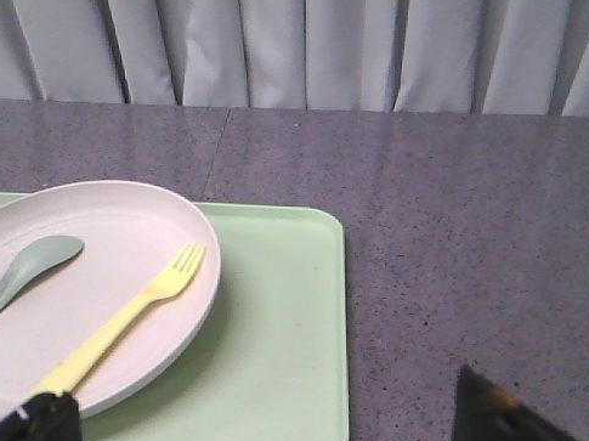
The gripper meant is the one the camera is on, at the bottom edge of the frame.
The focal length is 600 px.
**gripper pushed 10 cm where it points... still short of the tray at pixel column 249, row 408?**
yes

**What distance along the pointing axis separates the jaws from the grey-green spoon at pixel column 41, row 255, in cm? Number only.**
33.4

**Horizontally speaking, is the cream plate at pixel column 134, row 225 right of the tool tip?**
no

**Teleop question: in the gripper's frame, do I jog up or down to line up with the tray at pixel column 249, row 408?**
down

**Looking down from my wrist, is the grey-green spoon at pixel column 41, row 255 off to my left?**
yes

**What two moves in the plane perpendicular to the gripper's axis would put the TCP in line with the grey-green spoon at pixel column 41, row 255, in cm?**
left 16.5, then down 8.2

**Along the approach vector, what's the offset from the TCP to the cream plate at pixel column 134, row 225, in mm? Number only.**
369

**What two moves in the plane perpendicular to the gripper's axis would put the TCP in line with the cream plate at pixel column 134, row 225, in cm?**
left 10.0, then down 6.8

